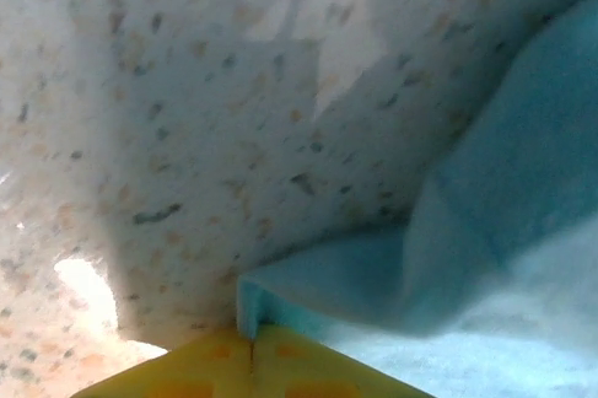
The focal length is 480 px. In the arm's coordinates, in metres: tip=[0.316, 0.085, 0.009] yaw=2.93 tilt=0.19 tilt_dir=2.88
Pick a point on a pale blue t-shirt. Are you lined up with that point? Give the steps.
Pale blue t-shirt: at (539, 251)
Where the gripper would land: (251, 350)
Error right in the image ≈ 0.047 m
Error up in the image ≈ 0.025 m
Image right, in the arm's axes = (cos(yaw), sin(yaw)) = (cos(2.93), sin(2.93)) = (-0.978, 0.210)
Image up, in the arm's axes = (-sin(yaw), cos(yaw)) = (-0.210, -0.978)
Move = error right × image right + error up × image up = 0.047 × (-0.978, 0.210) + 0.025 × (-0.210, -0.978) = (-0.051, -0.015) m
Target = tip + move = (0.316, 0.085) + (-0.051, -0.015) = (0.265, 0.070) m
Length of the move = √((-0.051)² + (-0.015)²) = 0.053 m
Lined up (within 0.02 m)? 0.053 ≥ 0.02, so no
